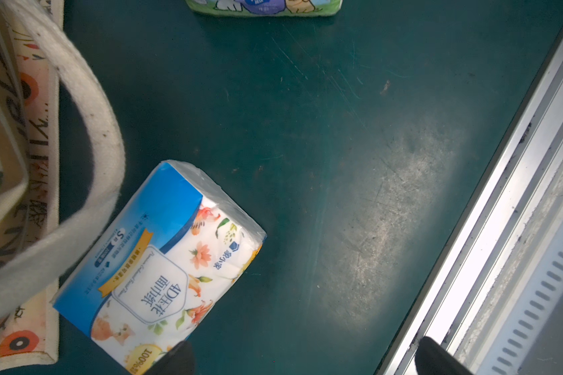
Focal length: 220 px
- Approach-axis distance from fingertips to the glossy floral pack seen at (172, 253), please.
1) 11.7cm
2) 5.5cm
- 2
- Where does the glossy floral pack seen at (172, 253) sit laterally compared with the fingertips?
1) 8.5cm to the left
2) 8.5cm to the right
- 1
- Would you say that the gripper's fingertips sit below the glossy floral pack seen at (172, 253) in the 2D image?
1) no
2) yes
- 2
